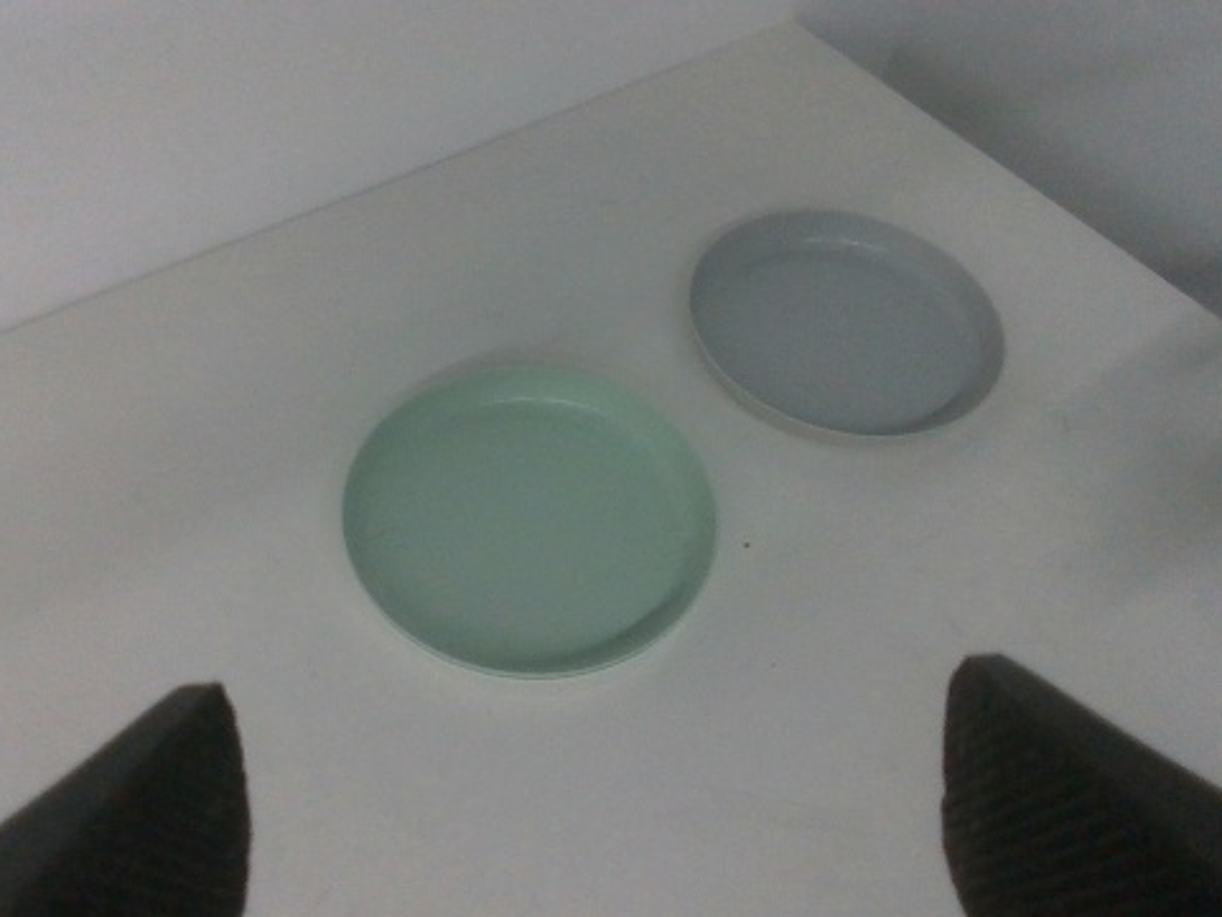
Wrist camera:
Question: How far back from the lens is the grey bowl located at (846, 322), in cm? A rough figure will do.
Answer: 71 centimeters

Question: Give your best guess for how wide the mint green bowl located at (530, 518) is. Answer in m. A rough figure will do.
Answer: 0.19 meters

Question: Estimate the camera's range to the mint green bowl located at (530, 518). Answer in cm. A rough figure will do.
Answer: 61 centimeters

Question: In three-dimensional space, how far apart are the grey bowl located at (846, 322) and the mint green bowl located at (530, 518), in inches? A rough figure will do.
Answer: 10 inches

